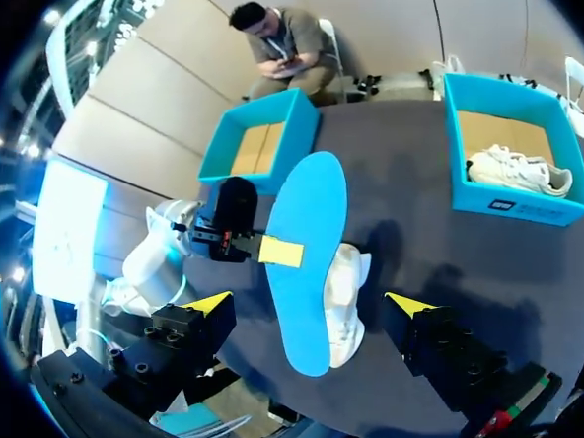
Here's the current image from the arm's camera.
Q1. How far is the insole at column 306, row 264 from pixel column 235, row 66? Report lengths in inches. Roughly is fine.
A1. I get 108 inches.

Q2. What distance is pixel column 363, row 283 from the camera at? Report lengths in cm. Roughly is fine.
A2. Around 43 centimeters.

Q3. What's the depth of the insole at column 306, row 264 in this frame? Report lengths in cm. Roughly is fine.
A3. Somewhere near 19 centimeters.

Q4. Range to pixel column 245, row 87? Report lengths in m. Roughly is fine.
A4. Its depth is about 2.27 meters.

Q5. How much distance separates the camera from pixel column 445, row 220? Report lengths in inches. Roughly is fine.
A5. It's about 14 inches away.

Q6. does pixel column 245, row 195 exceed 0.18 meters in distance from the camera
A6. Yes.

